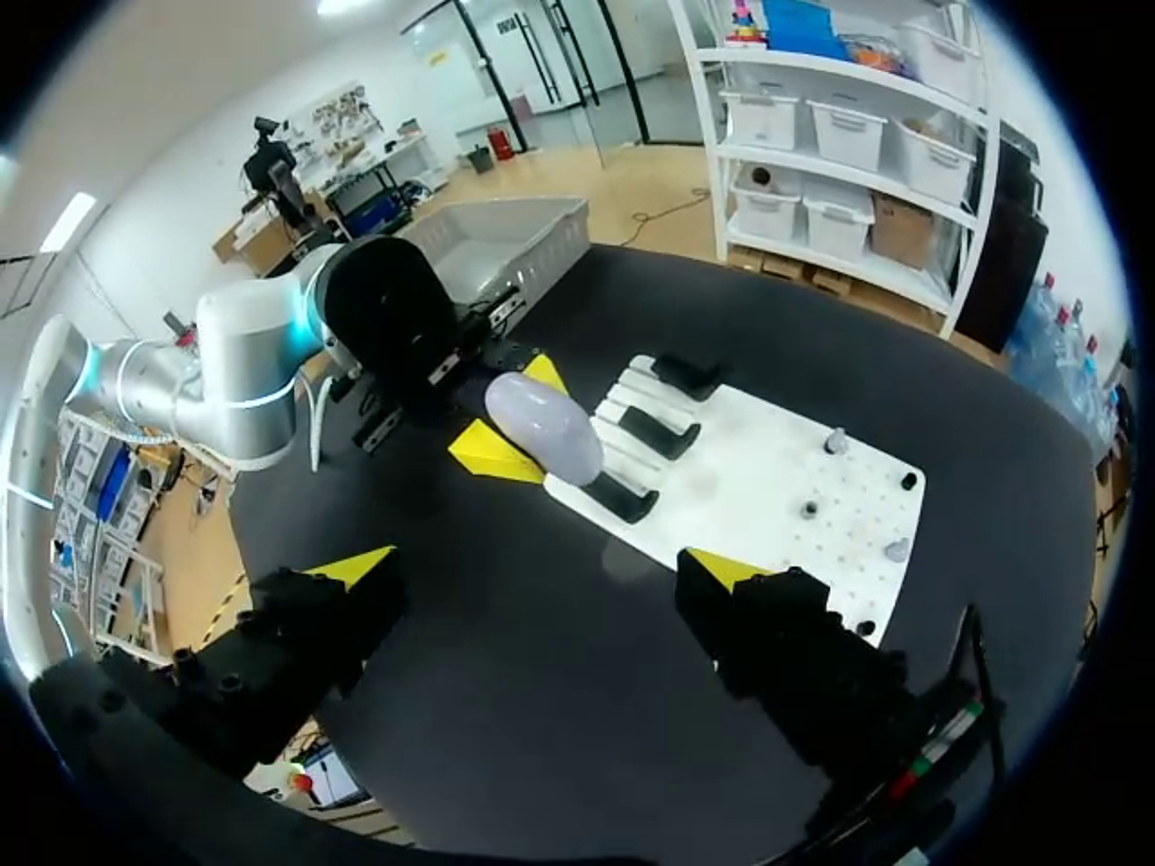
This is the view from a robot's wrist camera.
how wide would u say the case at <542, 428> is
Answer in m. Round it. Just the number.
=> 0.03
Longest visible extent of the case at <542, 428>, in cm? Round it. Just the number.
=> 6
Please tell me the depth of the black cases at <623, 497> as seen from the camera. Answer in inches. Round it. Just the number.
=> 10
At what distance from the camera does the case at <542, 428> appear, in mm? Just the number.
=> 140
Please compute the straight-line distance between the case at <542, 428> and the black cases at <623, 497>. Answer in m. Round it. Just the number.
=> 0.14
